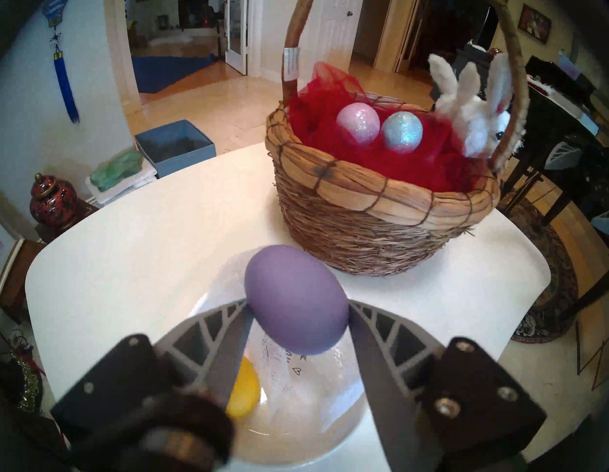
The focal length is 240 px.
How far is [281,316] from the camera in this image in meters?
0.104

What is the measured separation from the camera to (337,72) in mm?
223

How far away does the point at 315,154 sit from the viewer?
17.4 cm

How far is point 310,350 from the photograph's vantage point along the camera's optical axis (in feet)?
0.355

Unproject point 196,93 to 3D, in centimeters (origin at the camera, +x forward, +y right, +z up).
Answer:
(243.7, -120.4, 159.1)

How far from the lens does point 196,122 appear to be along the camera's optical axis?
6.564 feet

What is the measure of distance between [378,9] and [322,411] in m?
5.073

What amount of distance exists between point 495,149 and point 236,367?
28.0 cm

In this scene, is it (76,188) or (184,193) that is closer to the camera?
(184,193)

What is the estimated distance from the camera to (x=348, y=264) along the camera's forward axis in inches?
9.53

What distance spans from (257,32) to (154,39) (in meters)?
2.608

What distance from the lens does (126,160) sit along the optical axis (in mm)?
1018

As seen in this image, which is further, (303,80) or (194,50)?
(194,50)

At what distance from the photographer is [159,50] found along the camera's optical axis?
3.427 metres

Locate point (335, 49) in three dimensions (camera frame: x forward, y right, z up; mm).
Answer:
(2759, 401, 2365)

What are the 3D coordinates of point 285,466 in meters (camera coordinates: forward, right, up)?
(0.111, -0.010, -0.128)

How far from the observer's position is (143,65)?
2972 mm

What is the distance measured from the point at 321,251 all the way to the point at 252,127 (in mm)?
2105

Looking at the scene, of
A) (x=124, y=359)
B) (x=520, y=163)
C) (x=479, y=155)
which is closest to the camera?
(x=124, y=359)

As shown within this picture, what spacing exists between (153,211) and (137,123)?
2333 mm

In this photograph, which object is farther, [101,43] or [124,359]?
[101,43]

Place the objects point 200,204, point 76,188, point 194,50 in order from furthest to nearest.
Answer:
point 194,50
point 76,188
point 200,204

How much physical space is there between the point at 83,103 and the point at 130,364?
136.5 cm
